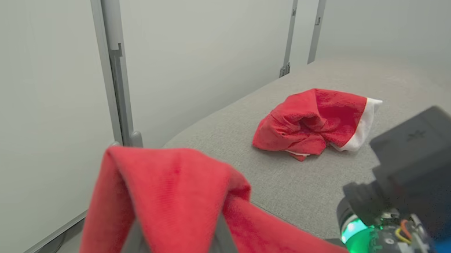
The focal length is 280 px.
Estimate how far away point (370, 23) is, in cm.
114.6
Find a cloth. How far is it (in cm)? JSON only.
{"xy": [321, 116], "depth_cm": 48.5}
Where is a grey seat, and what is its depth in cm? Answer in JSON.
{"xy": [297, 186], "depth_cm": 43.4}
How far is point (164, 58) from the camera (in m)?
0.842
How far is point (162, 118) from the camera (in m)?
0.932
